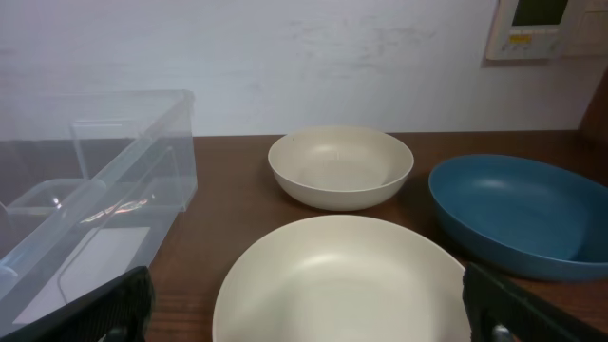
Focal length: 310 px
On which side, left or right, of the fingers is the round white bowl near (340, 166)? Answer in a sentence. Measured against the claw, the round white bowl near (340, 166) lies right.
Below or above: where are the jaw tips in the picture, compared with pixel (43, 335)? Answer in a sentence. The jaw tips appear above pixel (43, 335) in the picture.
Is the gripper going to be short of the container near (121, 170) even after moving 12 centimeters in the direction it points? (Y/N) Y.
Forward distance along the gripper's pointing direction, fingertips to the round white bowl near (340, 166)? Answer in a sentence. The approach depth from the fingertips to the round white bowl near (340, 166) is about 38.3 centimeters.
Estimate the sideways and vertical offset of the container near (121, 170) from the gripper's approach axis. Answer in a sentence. The sideways and vertical offset from the gripper's axis to the container near (121, 170) is 14.6 centimeters to the left and 3.1 centimeters down.
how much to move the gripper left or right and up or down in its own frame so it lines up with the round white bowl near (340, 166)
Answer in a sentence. To center the round white bowl near (340, 166) on the tool axis, the gripper moves 6.0 centimeters to the right and 13.0 centimeters down.
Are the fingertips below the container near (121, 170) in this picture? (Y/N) Y.
